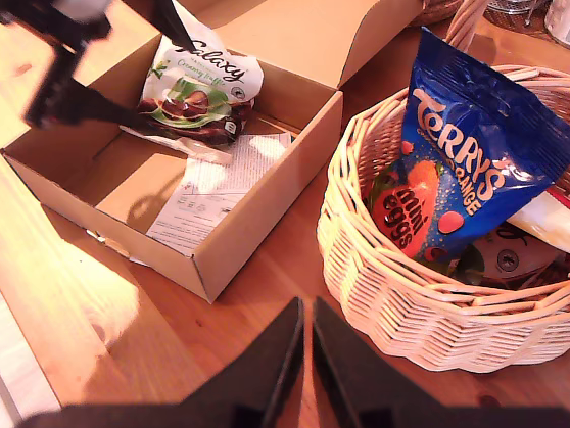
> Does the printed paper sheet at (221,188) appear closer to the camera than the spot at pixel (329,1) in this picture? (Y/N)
Y
